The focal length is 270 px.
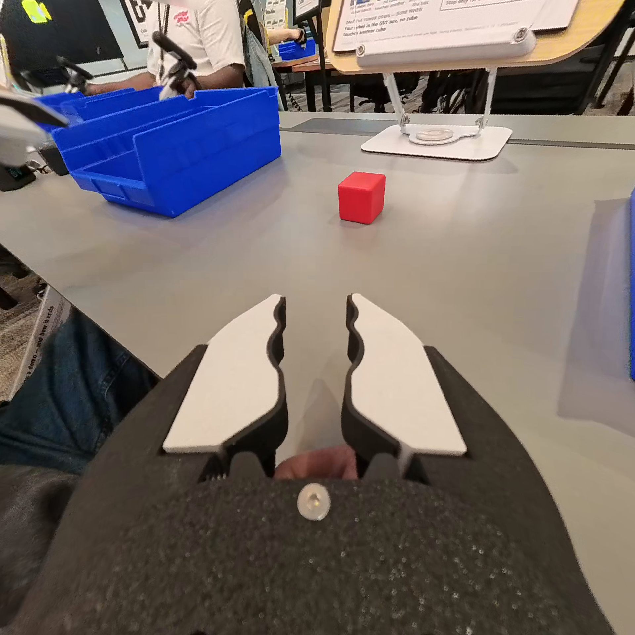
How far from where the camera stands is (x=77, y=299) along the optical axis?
10.69 inches

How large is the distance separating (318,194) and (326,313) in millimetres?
237

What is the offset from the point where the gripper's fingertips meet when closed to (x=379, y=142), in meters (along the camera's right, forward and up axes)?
(0.117, 0.356, 0.319)

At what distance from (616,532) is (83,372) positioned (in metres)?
0.470

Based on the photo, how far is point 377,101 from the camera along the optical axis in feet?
8.375

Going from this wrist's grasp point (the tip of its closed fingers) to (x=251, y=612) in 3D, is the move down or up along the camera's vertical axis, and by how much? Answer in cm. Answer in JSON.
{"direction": "down", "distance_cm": 5.1}

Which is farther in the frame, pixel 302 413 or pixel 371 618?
pixel 302 413

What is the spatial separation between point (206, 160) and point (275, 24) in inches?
141.67

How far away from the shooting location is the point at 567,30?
0.922 ft

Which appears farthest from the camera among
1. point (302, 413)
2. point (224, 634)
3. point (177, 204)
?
point (177, 204)

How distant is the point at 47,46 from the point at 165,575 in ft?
14.575

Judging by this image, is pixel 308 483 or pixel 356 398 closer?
pixel 308 483

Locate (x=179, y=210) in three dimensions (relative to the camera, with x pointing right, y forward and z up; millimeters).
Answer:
(-197, 382, 153)

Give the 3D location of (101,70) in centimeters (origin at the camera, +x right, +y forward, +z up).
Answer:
(-274.3, 337.6, 312.9)

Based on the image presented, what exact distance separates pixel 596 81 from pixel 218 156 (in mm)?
1798

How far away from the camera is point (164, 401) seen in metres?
0.073

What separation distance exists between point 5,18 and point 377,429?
4.399 m

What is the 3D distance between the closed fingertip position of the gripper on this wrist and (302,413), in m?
0.074

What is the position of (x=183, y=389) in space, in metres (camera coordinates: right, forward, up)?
(-0.038, 0.076, -0.020)

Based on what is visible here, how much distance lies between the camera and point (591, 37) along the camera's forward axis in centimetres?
27.5

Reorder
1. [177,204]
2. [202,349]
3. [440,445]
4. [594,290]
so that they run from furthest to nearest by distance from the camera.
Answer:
[177,204] > [594,290] > [202,349] > [440,445]

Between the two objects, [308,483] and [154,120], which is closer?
[308,483]

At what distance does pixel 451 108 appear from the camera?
1837 mm

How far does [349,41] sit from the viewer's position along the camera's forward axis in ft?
1.265

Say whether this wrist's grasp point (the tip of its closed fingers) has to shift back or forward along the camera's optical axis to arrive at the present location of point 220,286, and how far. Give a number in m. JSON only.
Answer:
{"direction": "forward", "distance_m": 0.118}

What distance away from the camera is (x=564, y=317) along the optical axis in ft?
0.633

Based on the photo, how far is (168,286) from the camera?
272 mm
